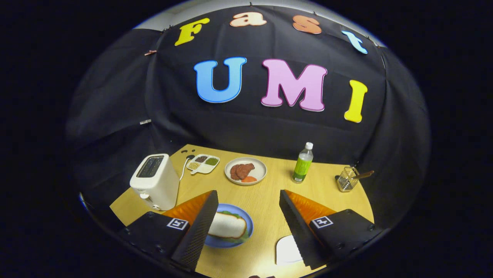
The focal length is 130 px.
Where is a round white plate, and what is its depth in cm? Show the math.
Pixel: (257, 173)
Edge pixels: (224, 171), (266, 171)
Apparent size = 266 - 224 = 42 px
Actual size ≈ 20.7 cm
Depth = focal length * actual size / apparent size = 130 * 20.7 / 42 = 64.1 cm
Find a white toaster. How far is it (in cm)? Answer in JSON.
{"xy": [155, 180], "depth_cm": 29.5}
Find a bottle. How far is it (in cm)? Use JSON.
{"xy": [305, 157], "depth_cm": 47.3}
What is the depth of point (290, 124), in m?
0.682
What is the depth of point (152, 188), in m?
0.274
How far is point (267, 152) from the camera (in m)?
0.799
